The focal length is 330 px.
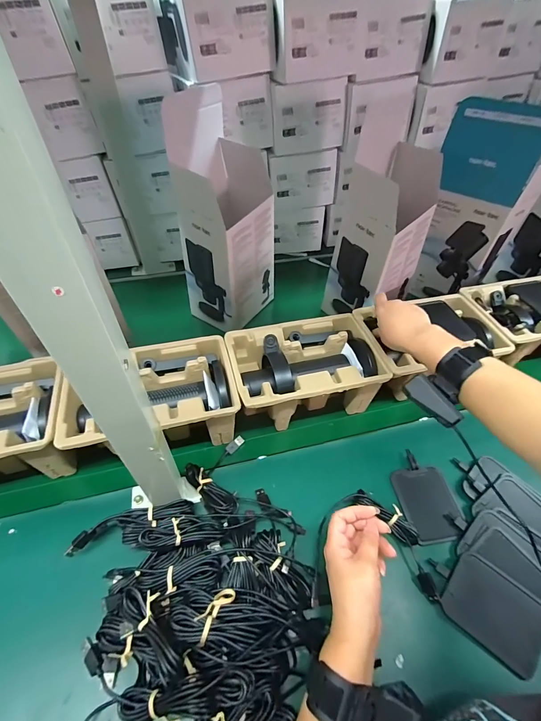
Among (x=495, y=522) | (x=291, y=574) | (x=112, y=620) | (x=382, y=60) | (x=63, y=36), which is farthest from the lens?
(x=382, y=60)

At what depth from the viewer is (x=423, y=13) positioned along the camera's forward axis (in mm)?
599

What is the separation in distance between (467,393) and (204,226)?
43.1 centimetres

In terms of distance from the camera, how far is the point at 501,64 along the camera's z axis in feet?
2.208

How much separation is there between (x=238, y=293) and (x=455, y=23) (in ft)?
2.032

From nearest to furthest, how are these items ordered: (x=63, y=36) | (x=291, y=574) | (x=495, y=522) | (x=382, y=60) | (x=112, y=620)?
(x=112, y=620) → (x=291, y=574) → (x=495, y=522) → (x=63, y=36) → (x=382, y=60)

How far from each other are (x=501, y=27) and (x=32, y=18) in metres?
0.815

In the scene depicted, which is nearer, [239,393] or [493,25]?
[239,393]

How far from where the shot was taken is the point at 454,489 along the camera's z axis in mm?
474

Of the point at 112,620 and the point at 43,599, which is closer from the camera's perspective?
the point at 112,620

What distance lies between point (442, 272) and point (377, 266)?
0.757 feet

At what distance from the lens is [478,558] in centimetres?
40.1

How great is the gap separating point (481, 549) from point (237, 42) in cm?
81.9

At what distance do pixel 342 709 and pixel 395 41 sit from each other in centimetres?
94.9

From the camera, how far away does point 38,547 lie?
1.490ft

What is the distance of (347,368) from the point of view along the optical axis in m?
0.482

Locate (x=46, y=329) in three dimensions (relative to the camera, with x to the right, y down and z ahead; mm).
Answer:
(-137, -19, 202)

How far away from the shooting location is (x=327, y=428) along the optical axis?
1.820ft

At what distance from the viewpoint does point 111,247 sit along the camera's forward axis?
0.733 meters

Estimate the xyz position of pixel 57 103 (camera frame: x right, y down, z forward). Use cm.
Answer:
(-35.6, -42.9, 55.4)

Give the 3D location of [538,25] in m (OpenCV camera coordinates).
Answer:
(0.532, -0.663, 0.657)

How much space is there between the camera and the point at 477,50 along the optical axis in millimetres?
642

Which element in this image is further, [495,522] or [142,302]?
[142,302]
